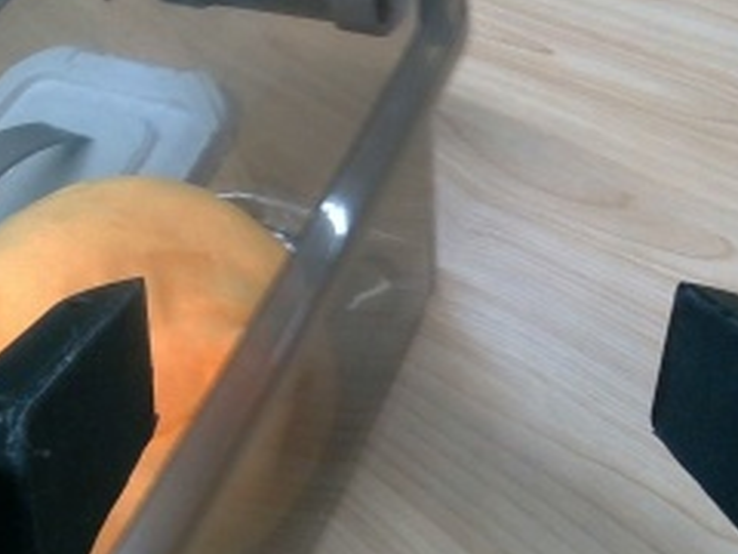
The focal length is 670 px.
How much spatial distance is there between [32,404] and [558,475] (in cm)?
19.7

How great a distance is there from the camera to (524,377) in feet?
0.811

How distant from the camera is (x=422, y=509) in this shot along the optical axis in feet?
0.755

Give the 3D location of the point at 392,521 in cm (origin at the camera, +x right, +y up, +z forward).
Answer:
(0.8, -8.5, 23.0)

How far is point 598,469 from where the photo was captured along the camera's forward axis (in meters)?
0.226

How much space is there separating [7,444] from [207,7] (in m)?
0.201

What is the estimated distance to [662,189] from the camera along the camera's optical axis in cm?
27.6

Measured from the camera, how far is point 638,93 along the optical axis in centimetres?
30.3

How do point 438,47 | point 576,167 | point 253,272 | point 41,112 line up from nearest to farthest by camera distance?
point 438,47
point 253,272
point 576,167
point 41,112

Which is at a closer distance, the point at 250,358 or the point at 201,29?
the point at 250,358

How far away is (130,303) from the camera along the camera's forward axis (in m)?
0.090

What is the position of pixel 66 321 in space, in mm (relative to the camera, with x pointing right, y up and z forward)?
(-39, -6, 84)

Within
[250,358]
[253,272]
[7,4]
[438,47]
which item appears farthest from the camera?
[7,4]

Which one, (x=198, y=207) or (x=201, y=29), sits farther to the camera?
(x=201, y=29)

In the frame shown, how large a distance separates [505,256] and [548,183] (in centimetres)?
4.0

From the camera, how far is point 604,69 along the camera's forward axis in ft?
1.031

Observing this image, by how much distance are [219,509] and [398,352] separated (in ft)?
0.476

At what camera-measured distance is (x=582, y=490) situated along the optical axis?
8.79 inches

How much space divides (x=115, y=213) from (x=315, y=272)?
0.080 m

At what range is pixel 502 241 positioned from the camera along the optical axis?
27.8 centimetres

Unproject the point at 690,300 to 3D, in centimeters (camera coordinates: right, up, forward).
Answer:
(4.4, -0.3, 9.3)

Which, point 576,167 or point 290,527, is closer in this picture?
point 290,527

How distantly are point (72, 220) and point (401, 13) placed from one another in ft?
0.359
